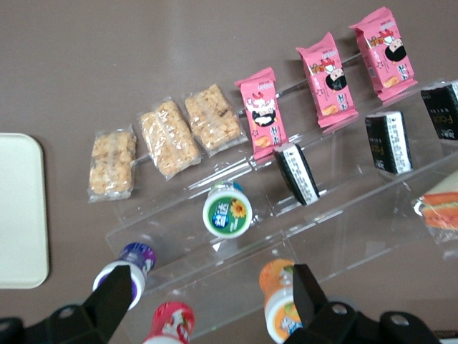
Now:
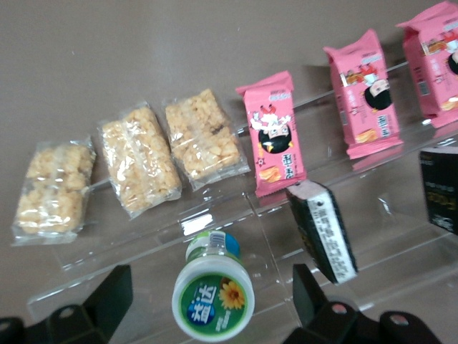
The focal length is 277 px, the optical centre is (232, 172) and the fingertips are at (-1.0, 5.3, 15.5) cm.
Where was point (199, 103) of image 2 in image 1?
[209, 95]
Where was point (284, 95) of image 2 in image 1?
[268, 85]
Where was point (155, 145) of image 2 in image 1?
[180, 127]
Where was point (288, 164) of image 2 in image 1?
[275, 133]
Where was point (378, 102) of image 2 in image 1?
[336, 84]
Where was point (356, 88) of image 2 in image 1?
[319, 76]
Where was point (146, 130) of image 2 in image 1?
[172, 117]
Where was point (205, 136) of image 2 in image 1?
[214, 118]
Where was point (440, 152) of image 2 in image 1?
[375, 116]
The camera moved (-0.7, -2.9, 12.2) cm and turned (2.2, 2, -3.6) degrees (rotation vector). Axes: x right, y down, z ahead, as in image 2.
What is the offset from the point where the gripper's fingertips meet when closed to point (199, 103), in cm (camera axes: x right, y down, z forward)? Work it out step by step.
In image 1: (209, 95)
Lens distortion: small
With the camera's turn undone = (209, 95) rotated by (-2.2, -2, 3.6) degrees = (204, 105)
Parallax in x = 204 − 199 = 5 px, too small to triangulate
Estimated depth ≈ 31.0 cm
Right of the camera = (x − centre x) × depth / focal length = (199 − 232) × 31.0 / 277 = -3.7 cm
Down from the camera = (y − centre y) × depth / focal length = (103 − 172) × 31.0 / 277 = -7.7 cm
Offset = (right, down, depth) − fingertips = (-3.7, -7.7, 31.0) − (-1.0, 5.3, 15.5) = (-2.7, -13.0, 15.5) cm
Would closing now pinch that exact spot? no
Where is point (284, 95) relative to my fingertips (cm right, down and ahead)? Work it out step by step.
In image 1: (268, 85)
Lens distortion: small
With the camera's turn undone = (268, 85) rotated by (-2.2, -2, 3.6) degrees = (263, 99)
Parallax in x = 263 − 284 = -21 px
Pixels from centre = 263 − 232 = 31 px
Depth = (focal length × move right − pixels from centre × move ahead) / parallax = (277 × (-0.7) − 31 × 12.2) / (-21) = (-193.9 − 378.2) / (-21) = -572.1 / (-21) = 27.2 cm
Right of the camera = (x − centre x) × depth / focal length = (284 − 232) × 27.2 / 277 = 5.1 cm
Down from the camera = (y − centre y) × depth / focal length = (95 − 172) × 27.2 / 277 = -7.6 cm
Offset = (right, down, depth) − fingertips = (5.1, -7.6, 27.2) − (-1.0, 5.3, 15.5) = (6.1, -12.9, 11.7) cm
Would closing now pinch that exact spot? no
